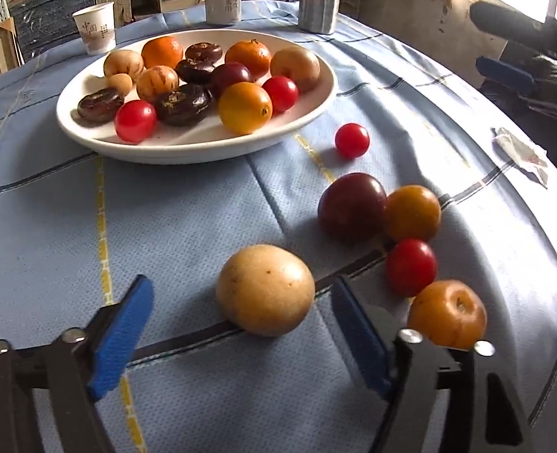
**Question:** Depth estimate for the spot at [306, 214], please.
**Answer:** 17.5 centimeters

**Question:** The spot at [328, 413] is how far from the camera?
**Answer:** 10.8 centimeters

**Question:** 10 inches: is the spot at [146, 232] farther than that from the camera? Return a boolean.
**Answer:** False

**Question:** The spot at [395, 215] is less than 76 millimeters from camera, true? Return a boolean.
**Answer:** False

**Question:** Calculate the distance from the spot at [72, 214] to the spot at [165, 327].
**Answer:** 10.4 centimeters

